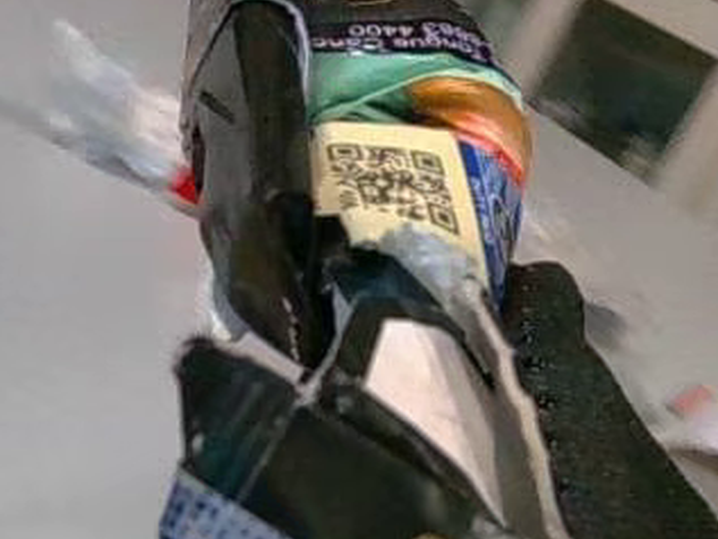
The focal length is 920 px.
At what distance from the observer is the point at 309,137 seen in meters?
0.074

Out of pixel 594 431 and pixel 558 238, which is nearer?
pixel 594 431

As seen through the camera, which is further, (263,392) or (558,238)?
(558,238)

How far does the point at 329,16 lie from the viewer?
0.095 metres

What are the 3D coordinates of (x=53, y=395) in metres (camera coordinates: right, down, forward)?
(-0.083, 0.034, 0.250)

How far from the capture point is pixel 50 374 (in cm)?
25.7

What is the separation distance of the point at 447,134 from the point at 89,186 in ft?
0.983

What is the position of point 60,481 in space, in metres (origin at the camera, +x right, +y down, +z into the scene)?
(-0.073, 0.051, 0.227)

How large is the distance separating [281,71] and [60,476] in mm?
177

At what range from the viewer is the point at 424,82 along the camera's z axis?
3.37 inches

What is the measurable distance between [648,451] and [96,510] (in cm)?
18.4

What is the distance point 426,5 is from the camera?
0.101 metres

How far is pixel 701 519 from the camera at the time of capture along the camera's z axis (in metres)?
0.065

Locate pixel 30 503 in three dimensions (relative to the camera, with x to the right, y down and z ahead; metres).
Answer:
(-0.077, 0.055, 0.218)

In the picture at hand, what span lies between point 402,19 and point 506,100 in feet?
0.050

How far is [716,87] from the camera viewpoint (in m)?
1.096

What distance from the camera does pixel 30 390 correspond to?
0.249 meters

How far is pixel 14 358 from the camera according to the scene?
0.839 ft
